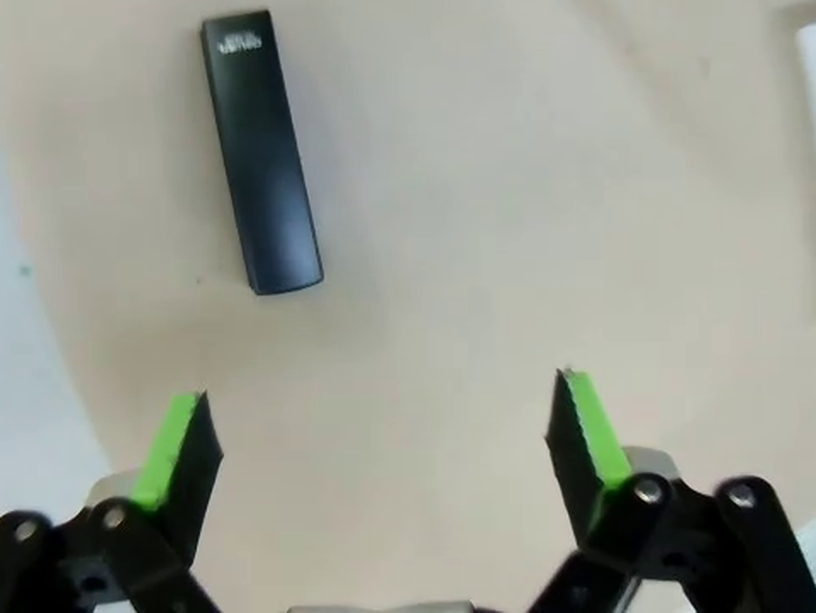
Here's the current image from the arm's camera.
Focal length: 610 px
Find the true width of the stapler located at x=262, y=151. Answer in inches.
Close to 1.1in.
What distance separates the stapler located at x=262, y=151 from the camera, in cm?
Roughly 23.0cm from the viewpoint.
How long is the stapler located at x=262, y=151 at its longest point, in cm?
I'd put the stapler located at x=262, y=151 at 11.0cm.
